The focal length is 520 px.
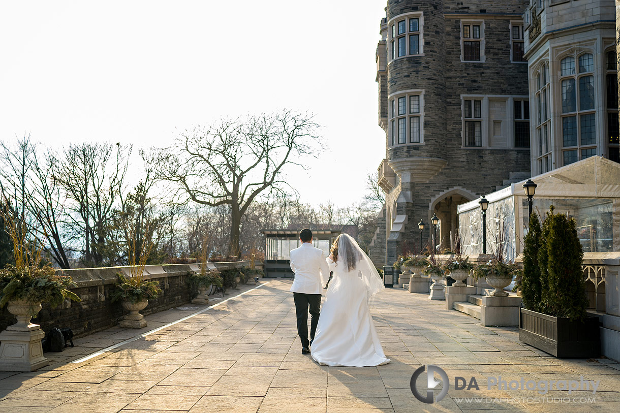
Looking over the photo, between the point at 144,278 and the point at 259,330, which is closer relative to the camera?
the point at 259,330

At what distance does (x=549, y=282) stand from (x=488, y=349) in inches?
53.0

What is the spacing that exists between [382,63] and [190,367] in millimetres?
28010

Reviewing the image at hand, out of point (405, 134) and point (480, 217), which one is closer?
point (480, 217)

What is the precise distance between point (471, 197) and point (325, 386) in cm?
2191

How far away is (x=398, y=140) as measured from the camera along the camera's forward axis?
25.6 m

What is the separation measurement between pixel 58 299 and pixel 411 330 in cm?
604

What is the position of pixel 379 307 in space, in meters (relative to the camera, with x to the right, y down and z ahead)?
(1.86, 2.71, 13.96)

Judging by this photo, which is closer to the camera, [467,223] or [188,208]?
[467,223]

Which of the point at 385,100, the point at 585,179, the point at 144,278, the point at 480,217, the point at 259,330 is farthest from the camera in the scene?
the point at 385,100

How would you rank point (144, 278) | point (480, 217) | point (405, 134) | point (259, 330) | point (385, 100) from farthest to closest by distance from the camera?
point (385, 100) > point (405, 134) > point (480, 217) > point (144, 278) > point (259, 330)

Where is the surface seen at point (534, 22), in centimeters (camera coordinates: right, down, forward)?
(912, -749, 2116)

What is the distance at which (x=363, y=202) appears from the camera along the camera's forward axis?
190ft

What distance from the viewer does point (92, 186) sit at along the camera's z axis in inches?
1217

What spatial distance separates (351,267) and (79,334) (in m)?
4.62

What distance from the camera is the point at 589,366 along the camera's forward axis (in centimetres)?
659

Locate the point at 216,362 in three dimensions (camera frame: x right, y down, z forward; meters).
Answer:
(-1.23, 2.04, 6.82)

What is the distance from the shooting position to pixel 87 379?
5836mm

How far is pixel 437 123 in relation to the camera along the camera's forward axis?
83.4 ft

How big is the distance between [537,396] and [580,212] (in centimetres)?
1219

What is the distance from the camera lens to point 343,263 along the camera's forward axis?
740cm

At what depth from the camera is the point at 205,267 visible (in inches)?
638

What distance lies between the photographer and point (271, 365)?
6637mm
